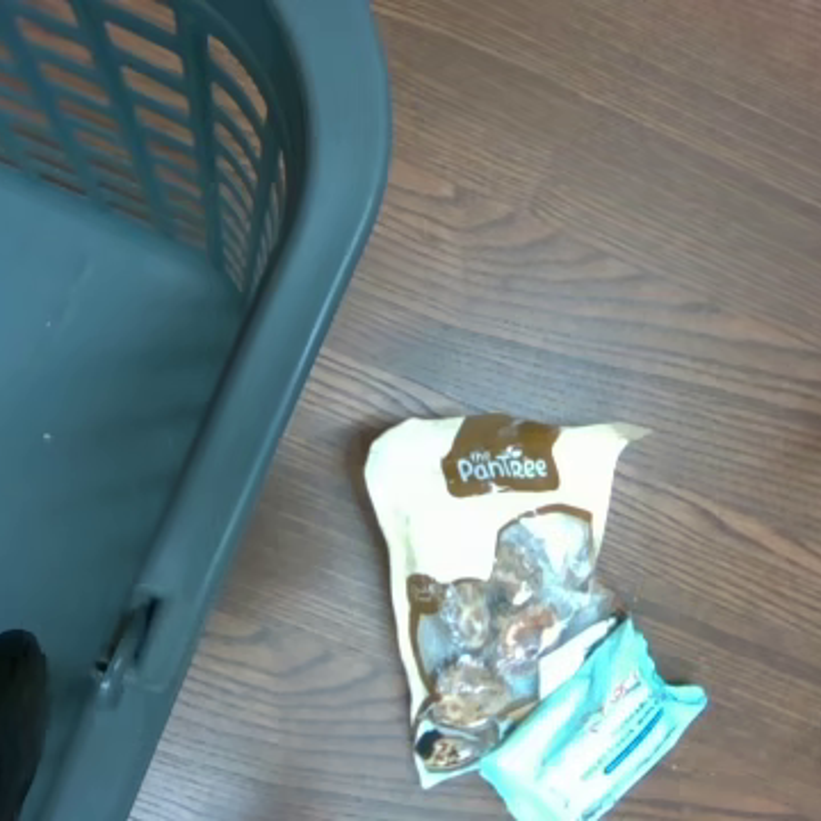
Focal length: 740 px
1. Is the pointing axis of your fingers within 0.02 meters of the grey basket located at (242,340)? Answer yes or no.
No
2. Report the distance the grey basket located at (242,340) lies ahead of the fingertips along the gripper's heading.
About 7.4 centimeters along the axis.
